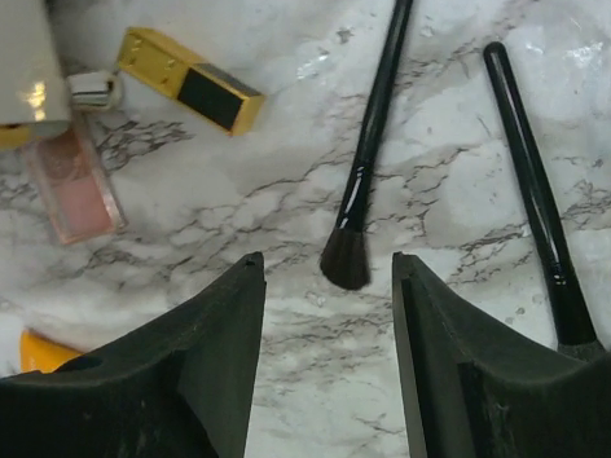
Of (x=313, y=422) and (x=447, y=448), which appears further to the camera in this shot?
(x=313, y=422)

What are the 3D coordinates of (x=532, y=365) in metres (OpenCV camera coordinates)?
(0.032, 0.019, 0.069)

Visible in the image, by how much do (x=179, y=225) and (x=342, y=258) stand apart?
0.105 m

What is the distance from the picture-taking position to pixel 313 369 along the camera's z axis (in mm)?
312

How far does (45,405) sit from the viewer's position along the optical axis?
0.159 ft

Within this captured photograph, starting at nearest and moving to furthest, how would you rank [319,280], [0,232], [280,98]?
[280,98] → [319,280] → [0,232]

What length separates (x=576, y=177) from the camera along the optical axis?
0.232m

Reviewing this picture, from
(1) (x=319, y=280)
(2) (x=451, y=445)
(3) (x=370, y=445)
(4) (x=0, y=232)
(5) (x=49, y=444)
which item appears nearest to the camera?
(5) (x=49, y=444)

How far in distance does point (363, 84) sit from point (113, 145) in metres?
0.157

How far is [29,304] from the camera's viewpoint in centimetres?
37.2

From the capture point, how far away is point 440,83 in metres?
0.240

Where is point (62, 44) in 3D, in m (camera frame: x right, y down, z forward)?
(-0.142, -0.108, 0.303)

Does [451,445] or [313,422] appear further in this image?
[313,422]

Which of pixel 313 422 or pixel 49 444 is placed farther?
pixel 313 422

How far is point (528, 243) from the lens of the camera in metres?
0.249

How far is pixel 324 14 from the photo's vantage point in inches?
9.80

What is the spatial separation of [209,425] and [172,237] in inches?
9.14

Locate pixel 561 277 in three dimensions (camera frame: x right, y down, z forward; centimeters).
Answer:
(12.4, 2.4, 23.7)

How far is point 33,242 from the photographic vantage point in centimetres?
35.4

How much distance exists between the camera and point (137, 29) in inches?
10.35

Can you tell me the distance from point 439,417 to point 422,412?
21mm

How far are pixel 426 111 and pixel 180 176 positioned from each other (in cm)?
14.7

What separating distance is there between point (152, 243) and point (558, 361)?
284 millimetres
